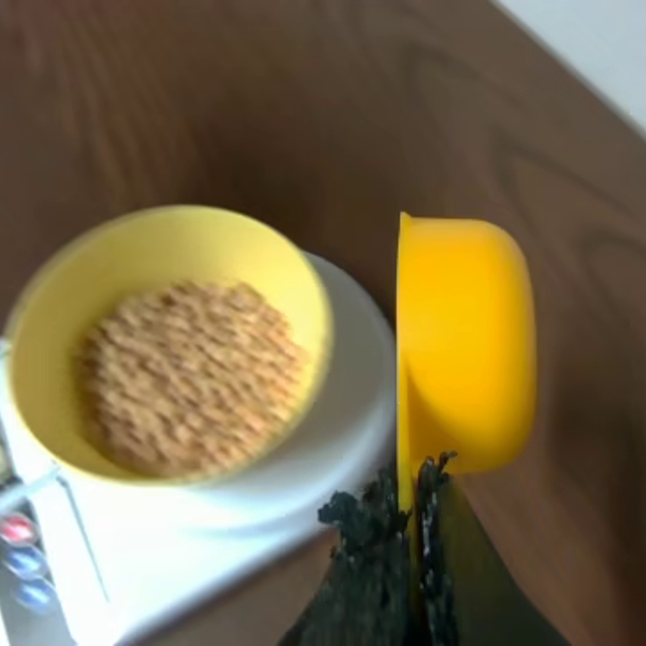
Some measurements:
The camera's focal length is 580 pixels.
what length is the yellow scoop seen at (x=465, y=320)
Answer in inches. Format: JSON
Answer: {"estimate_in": 2.1}
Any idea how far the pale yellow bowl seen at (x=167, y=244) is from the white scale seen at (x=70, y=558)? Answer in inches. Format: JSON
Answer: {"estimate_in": 5.4}
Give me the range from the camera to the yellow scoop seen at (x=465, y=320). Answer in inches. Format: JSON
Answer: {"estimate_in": 4.5}
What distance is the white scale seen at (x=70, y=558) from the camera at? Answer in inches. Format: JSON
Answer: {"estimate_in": 9.3}
